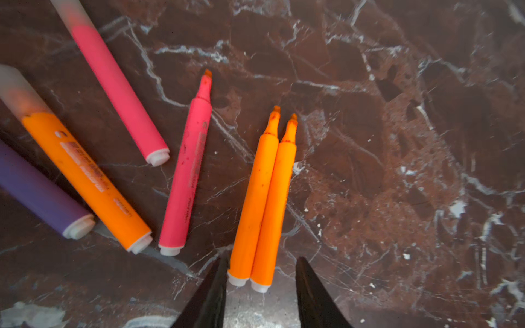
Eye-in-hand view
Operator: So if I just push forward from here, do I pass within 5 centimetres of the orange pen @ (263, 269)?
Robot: yes
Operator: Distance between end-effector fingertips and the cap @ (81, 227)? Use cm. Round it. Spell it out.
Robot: eleven centimetres
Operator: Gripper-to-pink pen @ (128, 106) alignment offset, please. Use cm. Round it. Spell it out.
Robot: nine centimetres left, then six centimetres up
